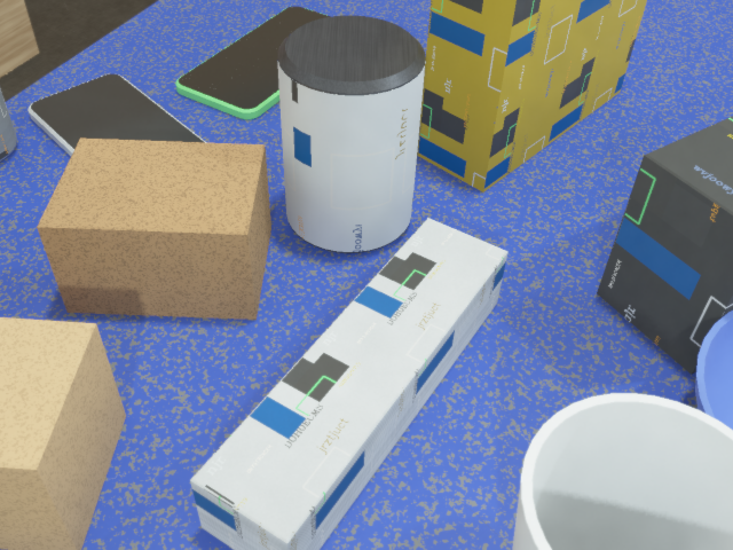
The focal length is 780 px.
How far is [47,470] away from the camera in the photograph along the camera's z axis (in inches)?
10.82

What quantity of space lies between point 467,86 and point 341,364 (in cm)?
19.7

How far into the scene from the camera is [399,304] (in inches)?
14.21

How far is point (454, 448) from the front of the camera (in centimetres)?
35.2

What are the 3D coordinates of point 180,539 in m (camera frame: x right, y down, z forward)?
(-0.076, 0.108, 0.318)

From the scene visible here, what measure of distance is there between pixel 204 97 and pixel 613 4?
0.899 ft

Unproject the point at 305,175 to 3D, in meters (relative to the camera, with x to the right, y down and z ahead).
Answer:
(-0.032, -0.052, 0.407)

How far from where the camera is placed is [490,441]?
0.356 meters

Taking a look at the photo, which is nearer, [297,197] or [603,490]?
[603,490]

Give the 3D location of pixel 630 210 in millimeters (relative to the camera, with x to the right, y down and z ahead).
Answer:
(128, -31, 379)

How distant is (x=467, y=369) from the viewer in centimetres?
38.5

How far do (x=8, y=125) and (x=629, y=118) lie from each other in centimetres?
41.2

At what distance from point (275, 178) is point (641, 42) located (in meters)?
0.332

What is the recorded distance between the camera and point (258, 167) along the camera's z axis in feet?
1.300

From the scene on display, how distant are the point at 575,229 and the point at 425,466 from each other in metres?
0.188

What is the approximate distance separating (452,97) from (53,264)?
240mm

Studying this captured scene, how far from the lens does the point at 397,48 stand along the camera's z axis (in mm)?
387

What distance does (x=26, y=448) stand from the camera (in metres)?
0.271

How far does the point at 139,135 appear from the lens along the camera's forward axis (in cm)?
50.2
